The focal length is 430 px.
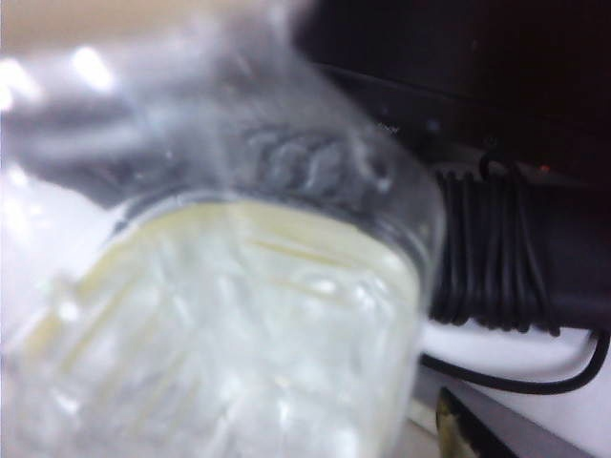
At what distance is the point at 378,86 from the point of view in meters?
0.148

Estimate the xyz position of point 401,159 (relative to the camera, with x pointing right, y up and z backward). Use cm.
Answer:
(4.7, 3.6, -22.8)

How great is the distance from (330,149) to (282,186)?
0.037 metres

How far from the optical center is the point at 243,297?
19.7 cm

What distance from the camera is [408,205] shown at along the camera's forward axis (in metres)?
0.202

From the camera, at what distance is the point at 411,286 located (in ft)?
0.606

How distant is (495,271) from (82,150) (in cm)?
24.4

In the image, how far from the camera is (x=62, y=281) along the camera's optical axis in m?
0.215

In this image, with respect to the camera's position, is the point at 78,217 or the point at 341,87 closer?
the point at 341,87

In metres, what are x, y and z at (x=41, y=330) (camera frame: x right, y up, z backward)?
(-0.123, -0.047, -0.199)

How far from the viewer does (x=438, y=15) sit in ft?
0.396

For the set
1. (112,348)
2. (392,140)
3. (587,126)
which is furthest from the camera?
(392,140)

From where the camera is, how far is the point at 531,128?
123 millimetres

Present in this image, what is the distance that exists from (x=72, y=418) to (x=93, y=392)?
0.012m

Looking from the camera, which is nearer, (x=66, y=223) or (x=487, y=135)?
(x=487, y=135)

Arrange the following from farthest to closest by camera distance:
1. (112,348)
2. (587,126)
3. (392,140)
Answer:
(392,140) > (112,348) > (587,126)

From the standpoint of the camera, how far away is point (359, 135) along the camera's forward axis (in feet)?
0.812

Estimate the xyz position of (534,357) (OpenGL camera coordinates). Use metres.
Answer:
(0.086, -0.050, -0.168)

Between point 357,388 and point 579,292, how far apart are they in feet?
0.294

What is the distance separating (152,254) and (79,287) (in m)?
0.037

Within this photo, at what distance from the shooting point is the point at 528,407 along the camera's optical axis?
153 millimetres

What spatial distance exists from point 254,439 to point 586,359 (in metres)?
0.129

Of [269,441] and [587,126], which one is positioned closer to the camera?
[587,126]
